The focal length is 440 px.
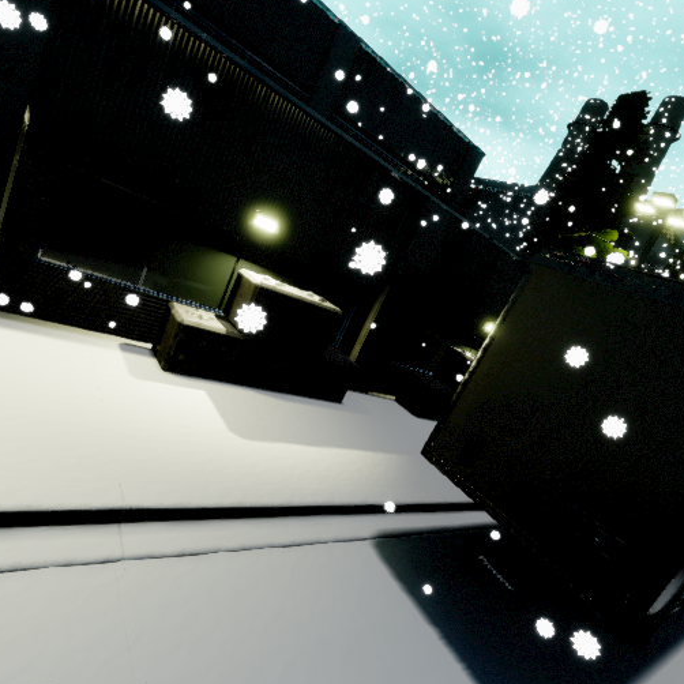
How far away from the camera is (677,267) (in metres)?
27.4

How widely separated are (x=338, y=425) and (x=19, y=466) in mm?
5248

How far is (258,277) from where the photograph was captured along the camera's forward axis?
8.02 metres

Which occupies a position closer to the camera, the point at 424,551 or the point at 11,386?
the point at 11,386

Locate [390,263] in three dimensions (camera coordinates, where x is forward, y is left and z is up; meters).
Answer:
(10.43, -1.17, 1.84)

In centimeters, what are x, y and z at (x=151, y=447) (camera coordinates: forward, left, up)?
(515, 223, -125)

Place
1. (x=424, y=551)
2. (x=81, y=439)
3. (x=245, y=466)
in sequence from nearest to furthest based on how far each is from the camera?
(x=81, y=439) < (x=245, y=466) < (x=424, y=551)

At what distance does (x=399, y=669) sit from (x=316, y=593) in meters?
1.04

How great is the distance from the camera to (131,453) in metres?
4.89

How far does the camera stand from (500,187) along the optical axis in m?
42.2

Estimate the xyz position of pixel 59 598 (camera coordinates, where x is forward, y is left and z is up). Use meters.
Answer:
(3.28, 2.14, -1.95)

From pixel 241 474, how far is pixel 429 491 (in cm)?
340

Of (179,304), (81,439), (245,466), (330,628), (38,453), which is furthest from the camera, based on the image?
(179,304)

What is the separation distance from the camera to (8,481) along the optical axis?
12.3 ft

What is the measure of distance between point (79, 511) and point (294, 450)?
319 centimetres

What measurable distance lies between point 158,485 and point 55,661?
177 centimetres

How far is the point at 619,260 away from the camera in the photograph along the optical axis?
4.34 m

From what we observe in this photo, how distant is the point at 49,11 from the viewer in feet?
19.1

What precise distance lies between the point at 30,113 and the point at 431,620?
8.15 meters

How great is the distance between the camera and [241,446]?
6.07 meters

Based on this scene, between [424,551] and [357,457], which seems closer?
[424,551]

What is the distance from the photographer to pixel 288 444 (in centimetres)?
669

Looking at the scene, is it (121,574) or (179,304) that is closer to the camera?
(121,574)
